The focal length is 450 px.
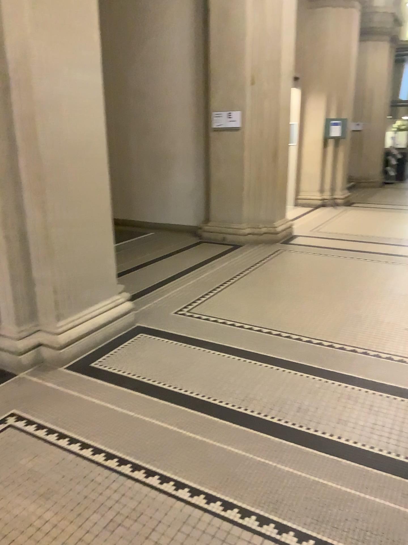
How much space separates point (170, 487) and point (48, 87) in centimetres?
239

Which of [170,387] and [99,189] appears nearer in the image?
[170,387]

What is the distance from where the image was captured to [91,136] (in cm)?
312

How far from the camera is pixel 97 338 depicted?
11.1 ft

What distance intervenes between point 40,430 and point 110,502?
68cm

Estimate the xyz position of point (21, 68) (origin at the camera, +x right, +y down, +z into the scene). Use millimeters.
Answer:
(-1091, -1188, 2709)

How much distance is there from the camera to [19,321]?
314 cm

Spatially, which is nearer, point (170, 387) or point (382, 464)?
point (382, 464)

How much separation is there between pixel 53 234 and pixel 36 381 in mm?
963

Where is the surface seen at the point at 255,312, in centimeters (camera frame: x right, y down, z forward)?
(46, 41, 397)

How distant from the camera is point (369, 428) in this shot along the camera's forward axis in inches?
93.7

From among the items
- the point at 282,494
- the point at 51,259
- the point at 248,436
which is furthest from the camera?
the point at 51,259

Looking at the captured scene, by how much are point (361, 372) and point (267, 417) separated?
2.69ft

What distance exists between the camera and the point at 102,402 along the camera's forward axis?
2645 millimetres

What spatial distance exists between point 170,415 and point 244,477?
618 millimetres

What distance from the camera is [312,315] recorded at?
3.91 m

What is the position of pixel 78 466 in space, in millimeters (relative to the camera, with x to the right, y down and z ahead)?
(-588, 942, 2133)

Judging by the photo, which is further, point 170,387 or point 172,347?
point 172,347

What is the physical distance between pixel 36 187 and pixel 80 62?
872 millimetres

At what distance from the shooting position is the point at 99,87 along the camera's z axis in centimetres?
312

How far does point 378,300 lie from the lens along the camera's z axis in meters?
4.19

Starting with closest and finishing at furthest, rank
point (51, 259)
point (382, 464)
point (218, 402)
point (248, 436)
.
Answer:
point (382, 464) < point (248, 436) < point (218, 402) < point (51, 259)

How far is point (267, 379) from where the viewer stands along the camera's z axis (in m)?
2.92
